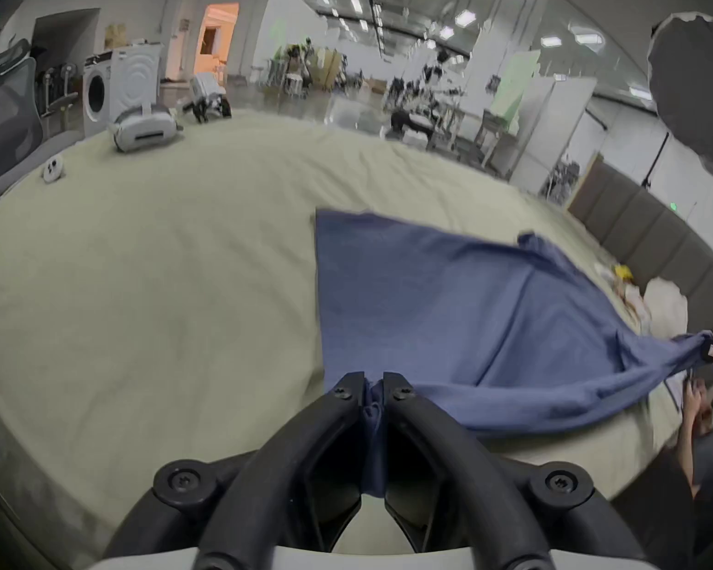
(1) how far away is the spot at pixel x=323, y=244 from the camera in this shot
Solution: Roughly 335 millimeters
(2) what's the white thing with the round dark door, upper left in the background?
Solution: It looks like a front-loading washing machine.
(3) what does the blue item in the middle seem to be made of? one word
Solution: Fabric
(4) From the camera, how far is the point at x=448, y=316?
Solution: Roughly 279 millimeters
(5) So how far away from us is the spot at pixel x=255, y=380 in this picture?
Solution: Roughly 196 millimeters
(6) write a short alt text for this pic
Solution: A wrist camera view of a gripper pinching a blue cloth spread over a pale bed-like surface in a large indoor workspace.
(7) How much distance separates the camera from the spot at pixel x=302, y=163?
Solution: Roughly 526 millimeters
